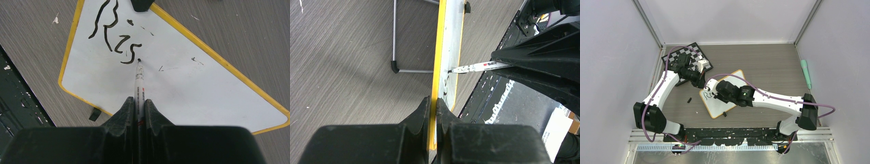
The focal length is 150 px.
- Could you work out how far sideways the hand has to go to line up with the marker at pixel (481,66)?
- right: 5.9 cm
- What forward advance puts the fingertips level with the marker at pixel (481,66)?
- 4.7 cm
